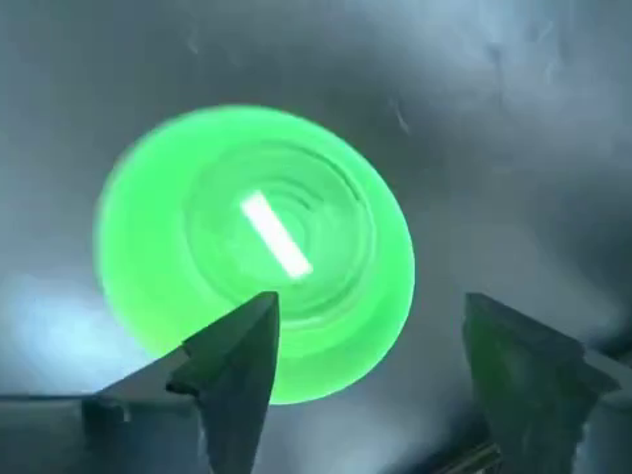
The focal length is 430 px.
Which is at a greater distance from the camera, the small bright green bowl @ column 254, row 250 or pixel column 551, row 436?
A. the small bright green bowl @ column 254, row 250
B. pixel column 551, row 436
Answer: A.
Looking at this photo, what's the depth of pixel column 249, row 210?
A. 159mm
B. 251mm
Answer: A.
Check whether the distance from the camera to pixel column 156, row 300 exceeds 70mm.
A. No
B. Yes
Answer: B.
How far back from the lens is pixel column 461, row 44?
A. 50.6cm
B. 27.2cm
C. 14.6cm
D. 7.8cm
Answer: C.
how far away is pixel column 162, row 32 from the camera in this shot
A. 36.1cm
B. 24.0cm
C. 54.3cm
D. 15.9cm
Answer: D.
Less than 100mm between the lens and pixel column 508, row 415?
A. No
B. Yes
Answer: B.
